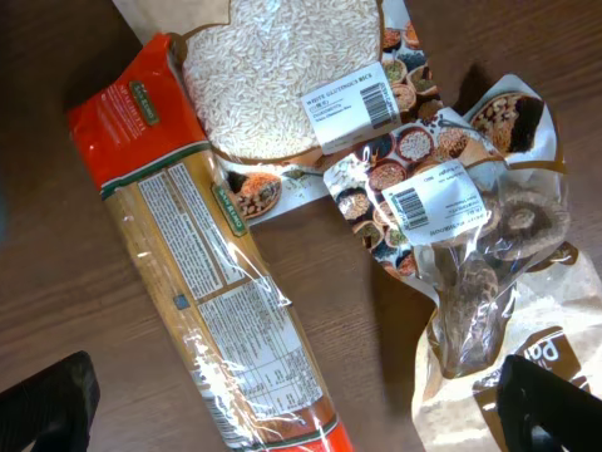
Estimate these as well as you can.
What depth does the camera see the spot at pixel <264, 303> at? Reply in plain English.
237 millimetres, roughly.
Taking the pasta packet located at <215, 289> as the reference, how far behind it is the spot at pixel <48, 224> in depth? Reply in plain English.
44 millimetres.
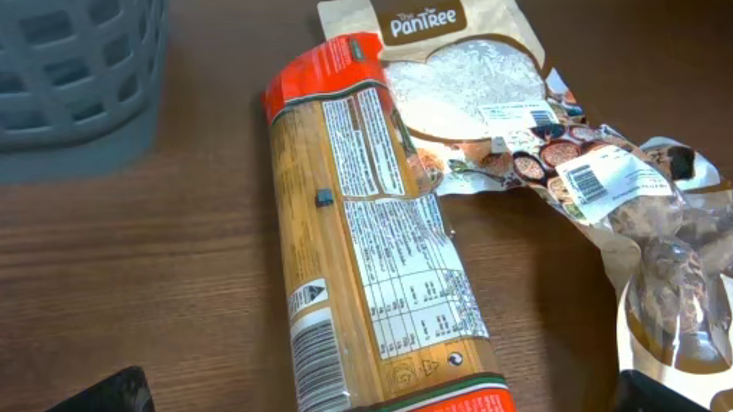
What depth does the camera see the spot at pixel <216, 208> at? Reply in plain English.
279 millimetres, roughly.
